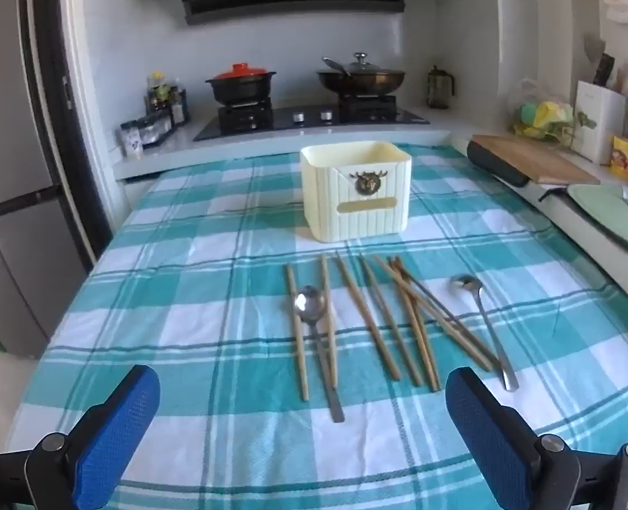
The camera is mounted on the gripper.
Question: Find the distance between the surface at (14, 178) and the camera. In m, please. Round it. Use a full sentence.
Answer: In camera coordinates, the surface at (14, 178) has a depth of 0.77 meters.

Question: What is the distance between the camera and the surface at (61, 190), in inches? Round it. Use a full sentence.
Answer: The camera sees the surface at (61, 190) at a depth of 33 inches.

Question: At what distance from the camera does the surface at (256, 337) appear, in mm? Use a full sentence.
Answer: In this image, the depth of the surface at (256, 337) is roughly 375 millimeters.

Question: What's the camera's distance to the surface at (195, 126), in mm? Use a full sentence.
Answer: Seen from the camera, the surface at (195, 126) lies at a depth of 1205 millimeters.

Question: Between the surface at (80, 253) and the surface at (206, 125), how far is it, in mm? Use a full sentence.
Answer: The real-world distance between the surface at (206, 125) and the surface at (80, 253) is approximately 646 millimeters.

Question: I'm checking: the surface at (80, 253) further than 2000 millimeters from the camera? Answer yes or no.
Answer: no

